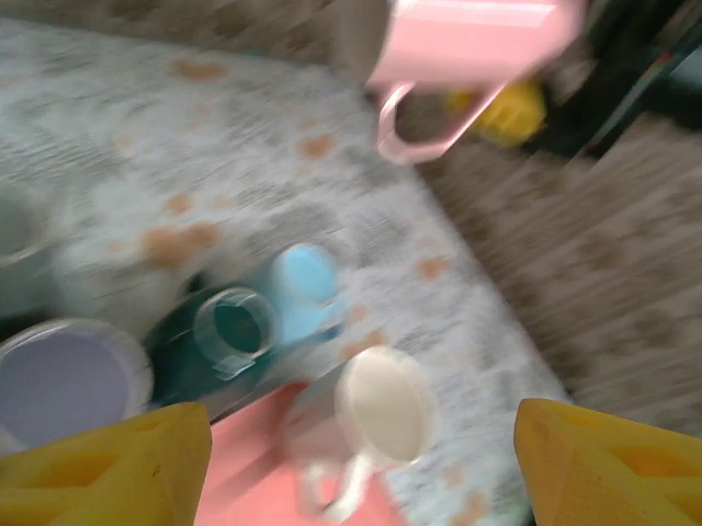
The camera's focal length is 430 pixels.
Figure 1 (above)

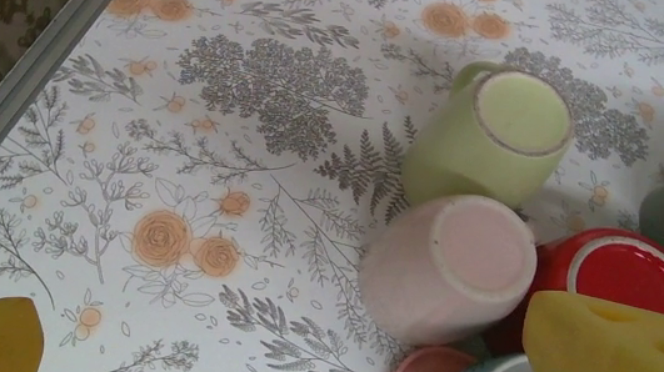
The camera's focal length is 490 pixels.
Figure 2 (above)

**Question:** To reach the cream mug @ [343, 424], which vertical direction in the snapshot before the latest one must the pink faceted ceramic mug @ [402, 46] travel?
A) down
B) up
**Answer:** A

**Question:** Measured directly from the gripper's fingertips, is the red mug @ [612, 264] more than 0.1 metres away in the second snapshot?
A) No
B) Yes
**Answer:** B

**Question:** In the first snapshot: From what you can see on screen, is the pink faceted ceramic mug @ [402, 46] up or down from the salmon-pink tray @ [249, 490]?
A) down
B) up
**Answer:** B

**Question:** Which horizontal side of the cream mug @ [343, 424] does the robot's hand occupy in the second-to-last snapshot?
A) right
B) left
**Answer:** A

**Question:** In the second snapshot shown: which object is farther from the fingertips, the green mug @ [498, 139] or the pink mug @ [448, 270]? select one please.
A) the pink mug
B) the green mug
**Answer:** B

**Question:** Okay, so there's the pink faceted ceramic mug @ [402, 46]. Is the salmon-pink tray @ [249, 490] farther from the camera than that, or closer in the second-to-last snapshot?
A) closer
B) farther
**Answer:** B

